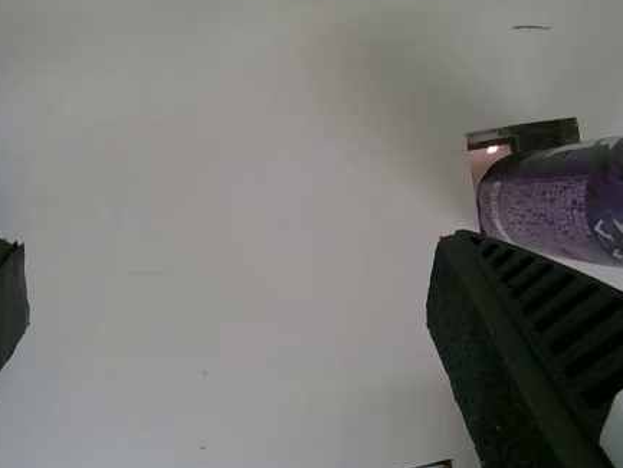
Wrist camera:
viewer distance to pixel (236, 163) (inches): 12.2
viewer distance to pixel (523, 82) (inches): 13.2
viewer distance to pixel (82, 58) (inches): 11.4
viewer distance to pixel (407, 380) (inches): 13.2
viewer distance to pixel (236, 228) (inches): 12.3
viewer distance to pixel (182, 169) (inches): 12.0
